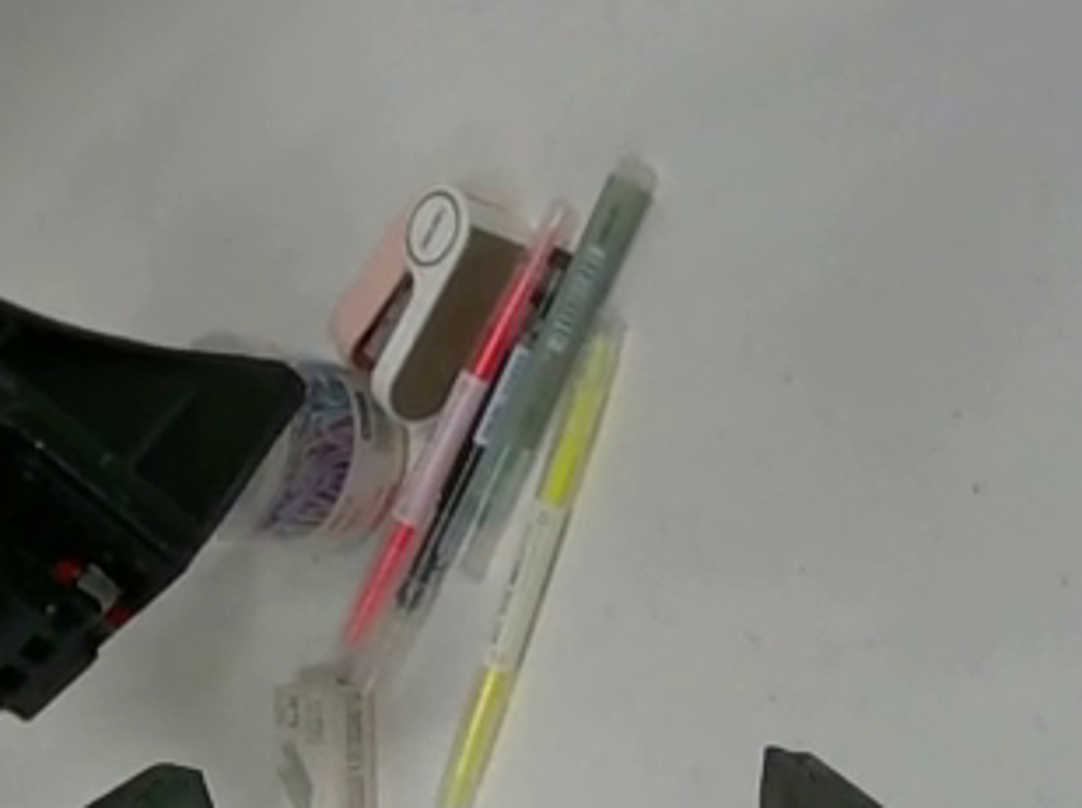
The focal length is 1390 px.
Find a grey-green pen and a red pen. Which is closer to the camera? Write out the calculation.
Grey-green pen: pixel (621, 201), depth ≈ 36.0 cm
Red pen: pixel (421, 494), depth ≈ 40.0 cm
Compare the depths: 36.0 < 40.0
Closer: grey-green pen
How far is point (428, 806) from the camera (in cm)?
40.2
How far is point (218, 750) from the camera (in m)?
0.466
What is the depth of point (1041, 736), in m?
0.287
